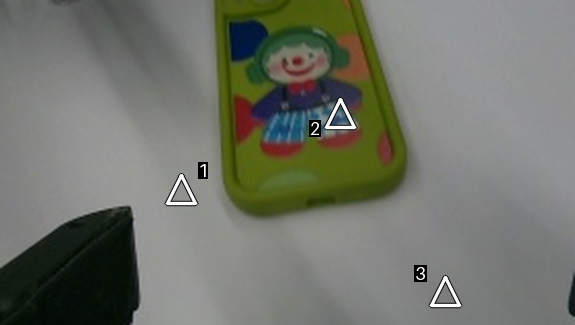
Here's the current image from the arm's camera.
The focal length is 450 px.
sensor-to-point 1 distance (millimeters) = 197
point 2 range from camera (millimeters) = 192
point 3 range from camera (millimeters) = 156
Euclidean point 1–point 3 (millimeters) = 116
